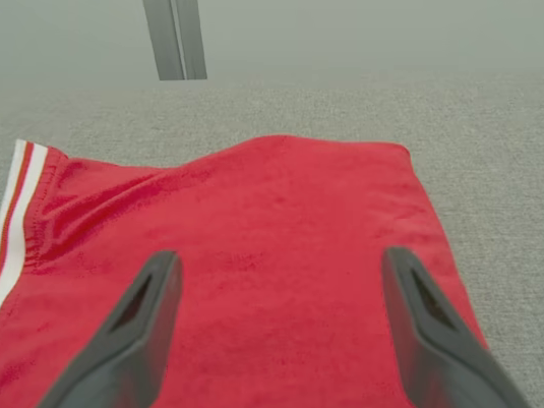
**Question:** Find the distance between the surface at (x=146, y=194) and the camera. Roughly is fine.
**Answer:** 23 cm

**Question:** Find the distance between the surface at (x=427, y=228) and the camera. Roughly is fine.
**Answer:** 22 cm

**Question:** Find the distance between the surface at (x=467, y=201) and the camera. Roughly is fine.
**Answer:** 28 cm

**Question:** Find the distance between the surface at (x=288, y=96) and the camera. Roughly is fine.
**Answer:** 41 cm

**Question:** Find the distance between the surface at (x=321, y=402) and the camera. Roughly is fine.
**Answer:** 16 cm

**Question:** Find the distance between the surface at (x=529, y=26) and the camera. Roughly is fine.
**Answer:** 71 cm

